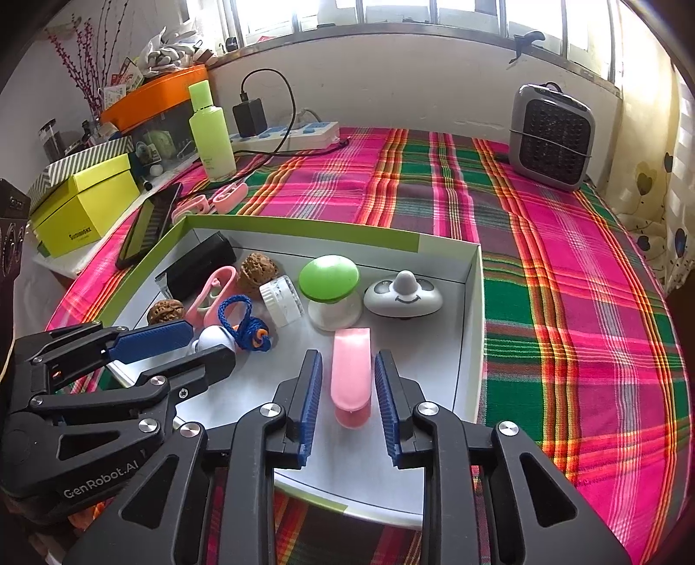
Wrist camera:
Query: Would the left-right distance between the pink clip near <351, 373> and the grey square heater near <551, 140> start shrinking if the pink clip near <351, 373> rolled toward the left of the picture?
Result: No
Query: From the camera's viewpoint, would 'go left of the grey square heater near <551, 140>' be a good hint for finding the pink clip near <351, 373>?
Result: Yes
